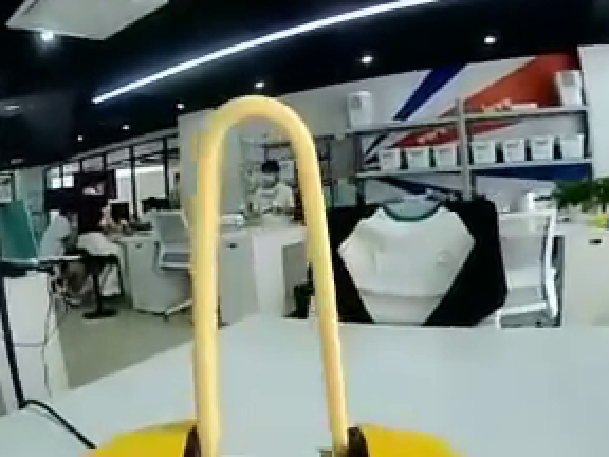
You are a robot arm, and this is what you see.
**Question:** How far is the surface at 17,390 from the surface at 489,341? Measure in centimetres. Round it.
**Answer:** 181 centimetres

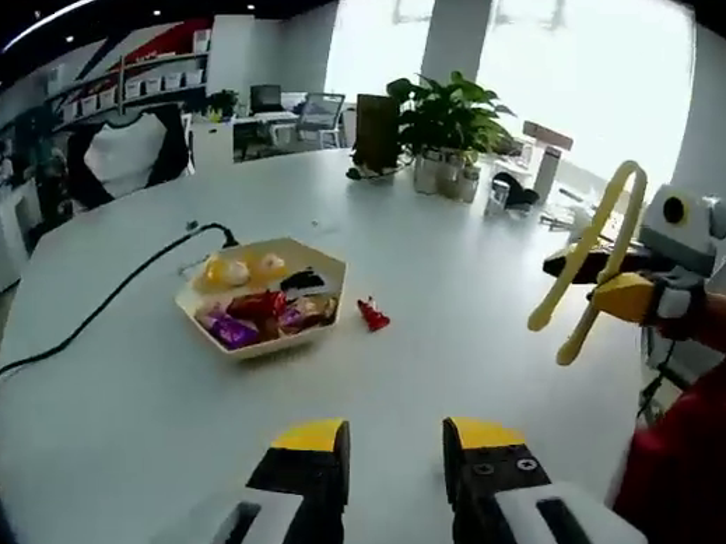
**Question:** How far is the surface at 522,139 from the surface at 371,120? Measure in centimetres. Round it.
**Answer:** 124 centimetres

